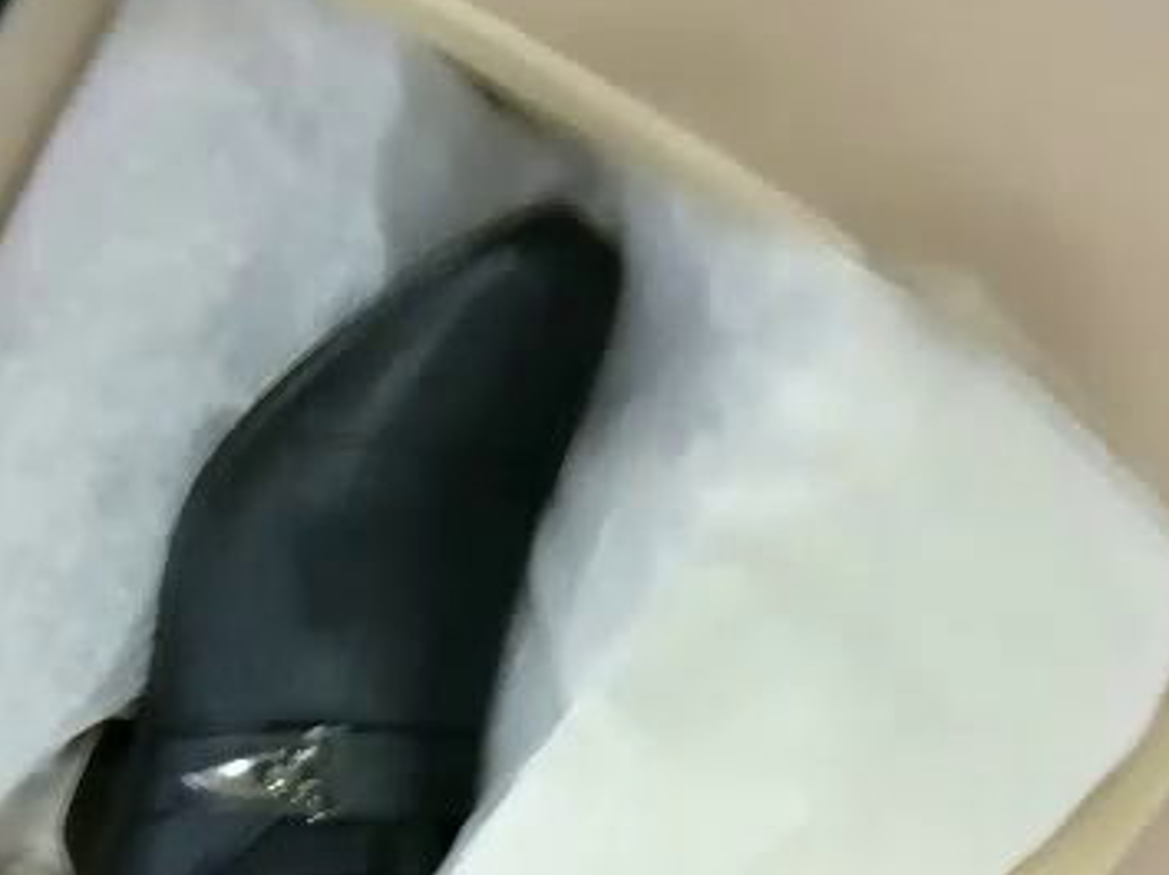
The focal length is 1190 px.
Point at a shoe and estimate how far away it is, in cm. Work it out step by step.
Pixel: (285, 777)
Edge pixels: (174, 539), (499, 662)
Size in the image = √((499 − 174)² + (662 − 539)²) = 347 px
Physical size ≈ 9.3 cm
Distance from the camera = focal length × physical size / size in the image = 1190 × 9.3 / 347 = 31.9 cm
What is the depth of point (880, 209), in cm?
36.4
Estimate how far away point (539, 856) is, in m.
0.296
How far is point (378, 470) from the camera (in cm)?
29.9
